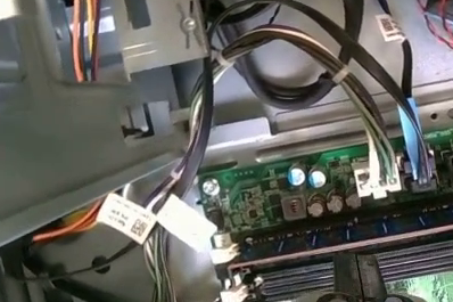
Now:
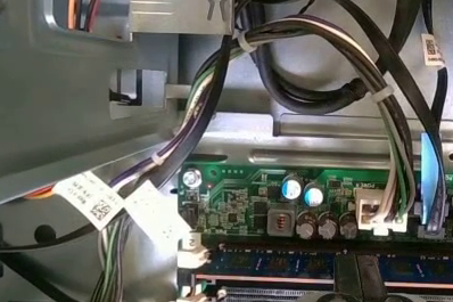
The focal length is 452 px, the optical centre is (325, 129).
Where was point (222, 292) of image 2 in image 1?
[259, 279]
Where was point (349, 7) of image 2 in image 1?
[303, 8]
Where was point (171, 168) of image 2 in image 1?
[187, 179]
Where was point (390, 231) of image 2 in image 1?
[388, 192]
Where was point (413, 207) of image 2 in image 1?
[403, 167]
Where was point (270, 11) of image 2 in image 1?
[243, 28]
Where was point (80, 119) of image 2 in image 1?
[101, 151]
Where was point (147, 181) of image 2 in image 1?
[172, 196]
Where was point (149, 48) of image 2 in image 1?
[148, 84]
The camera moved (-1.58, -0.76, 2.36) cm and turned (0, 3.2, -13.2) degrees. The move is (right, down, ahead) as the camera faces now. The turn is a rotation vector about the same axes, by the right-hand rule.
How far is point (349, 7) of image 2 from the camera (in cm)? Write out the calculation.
In image 1: (303, 8)
Lens distortion: small
With the camera's turn undone = (303, 8) rotated by (0, -3.2, 13.2) degrees = (306, 3)
Parallax in x = 306 − 349 = -43 px
Pixels from centre = 306 − 325 = -19 px
Depth = (focal length × move right − pixels from centre × move ahead) ÷ parallax = (452 × (-1.58) − (-19) × 2.36) ÷ (-43) = (-714.16 − (-44.84)) ÷ (-43) = -669.32 ÷ (-43) = 15.6 cm
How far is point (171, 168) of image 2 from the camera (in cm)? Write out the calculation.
In image 1: (187, 179)
Lens distortion: small
With the camera's turn undone = (187, 179) rotated by (0, -3.2, 13.2) degrees = (151, 144)
Parallax in y = 144 − 168 = -24 px
Pixels from centre = 144 − 129 = 15 px
Depth = (focal length × move down − pixels from centre × move ahead) ÷ parallax = (452 × (-0.76) − 15 × 2.36) ÷ (-24) = (-343.52 − 35.4) ÷ (-24) = -378.92 ÷ (-24) = 15.8 cm
